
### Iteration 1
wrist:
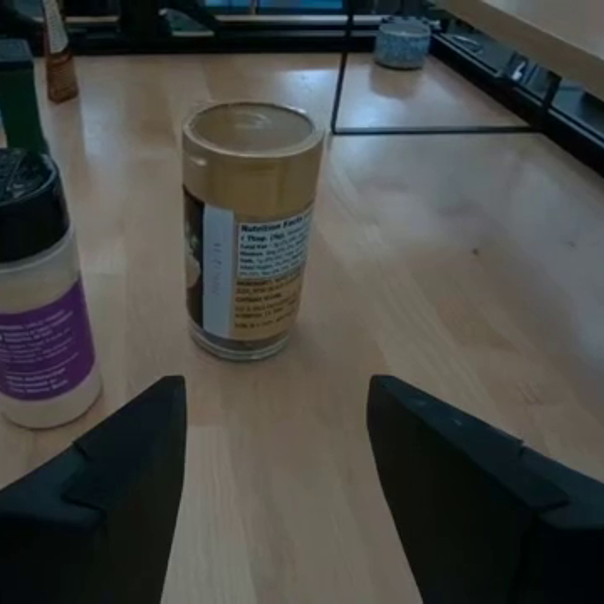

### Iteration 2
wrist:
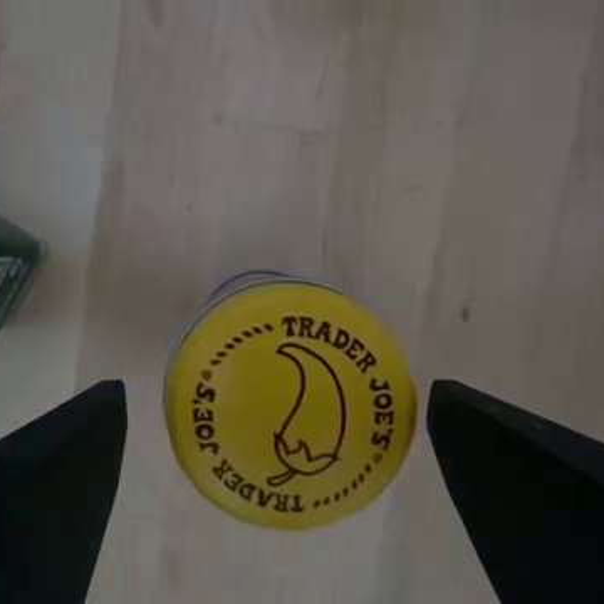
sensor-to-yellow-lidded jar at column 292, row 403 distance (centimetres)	10.2
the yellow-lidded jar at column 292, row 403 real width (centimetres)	4.8
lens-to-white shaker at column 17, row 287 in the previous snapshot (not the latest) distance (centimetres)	18.9
